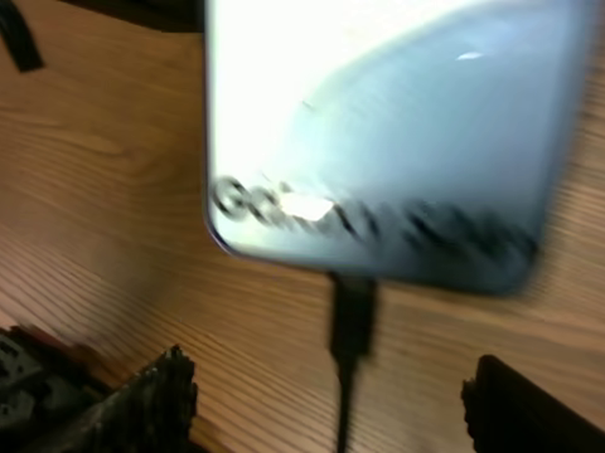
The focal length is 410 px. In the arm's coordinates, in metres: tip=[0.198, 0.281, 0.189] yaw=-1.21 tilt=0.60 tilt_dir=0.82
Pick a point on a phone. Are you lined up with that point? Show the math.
Phone: pixel (395, 105)
Where the gripper would land if lowered straight down: (424, 303)
Gap right in the image: about 0.017 m (measured parallel to the ground, though from here the point appears left of the landing spot)
Gap up in the image: about 0.056 m
Image right, in the arm's axes = (cos(yaw), sin(yaw)) = (cos(-1.21), sin(-1.21)) = (0.353, -0.936)
Image up, in the arm's axes = (-sin(yaw), cos(yaw)) = (0.936, 0.353)
Move = gap right * image right + gap up * image up = 0.017 * (0.353, -0.936) + 0.056 * (0.936, 0.353) = (0.058, 0.004) m
Goal = tip + move = (0.198, 0.281) + (0.058, 0.004) = (0.256, 0.285) m
Length of the move = sqrt(0.058^2 + 0.004^2) = 0.058 m
Lined up (within 0.02 m)? 0.058 >= 0.02, so no
